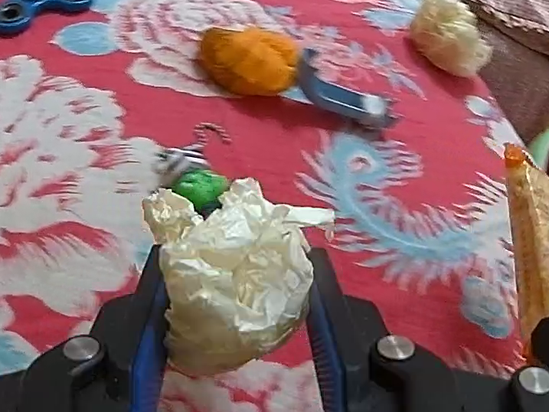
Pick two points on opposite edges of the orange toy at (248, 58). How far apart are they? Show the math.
True span ≈ 3.9 cm
Opposite edges: (248, 28), (248, 95)
Span in the image = 95 - 28 = 67 px
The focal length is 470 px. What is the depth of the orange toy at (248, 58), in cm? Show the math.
Depth = focal length × true span / span in the image = 470 × 3.9 / 67 = 27.4 cm
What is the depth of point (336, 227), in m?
0.226
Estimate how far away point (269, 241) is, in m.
0.110
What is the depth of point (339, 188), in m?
0.243
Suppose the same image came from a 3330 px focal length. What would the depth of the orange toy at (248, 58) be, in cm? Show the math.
Depth = focal length × true span / span in the image = 3330 × 3.9 / 67 = 193.8 cm
